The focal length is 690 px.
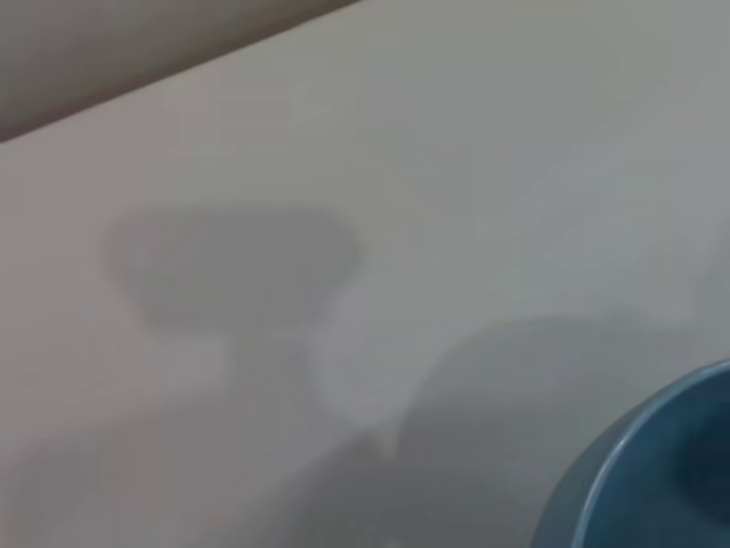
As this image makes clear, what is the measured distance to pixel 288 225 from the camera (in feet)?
1.02

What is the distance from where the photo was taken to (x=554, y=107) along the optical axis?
33.4 cm

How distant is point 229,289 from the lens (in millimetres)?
298

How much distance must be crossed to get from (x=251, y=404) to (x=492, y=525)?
0.345 ft

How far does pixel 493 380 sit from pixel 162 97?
201 millimetres

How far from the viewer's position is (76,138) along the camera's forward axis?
323mm

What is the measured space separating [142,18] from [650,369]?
283 mm

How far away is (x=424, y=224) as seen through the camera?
1.023 ft

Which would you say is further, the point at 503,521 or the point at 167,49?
the point at 167,49

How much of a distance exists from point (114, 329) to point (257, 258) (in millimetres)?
66

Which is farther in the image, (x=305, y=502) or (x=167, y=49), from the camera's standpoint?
(x=167, y=49)

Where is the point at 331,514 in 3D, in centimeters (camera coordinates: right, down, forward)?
(-1.0, 9.1, 26.8)

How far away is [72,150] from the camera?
0.32 m

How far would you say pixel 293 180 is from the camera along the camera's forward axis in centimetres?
31.9

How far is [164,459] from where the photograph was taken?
27.1cm

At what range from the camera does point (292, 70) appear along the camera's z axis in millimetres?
341

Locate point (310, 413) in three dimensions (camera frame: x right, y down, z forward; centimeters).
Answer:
(-1.9, 5.5, 28.0)

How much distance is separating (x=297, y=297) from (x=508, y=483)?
0.11 metres

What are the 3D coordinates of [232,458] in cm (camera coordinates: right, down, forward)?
(-4.9, 7.1, 27.3)
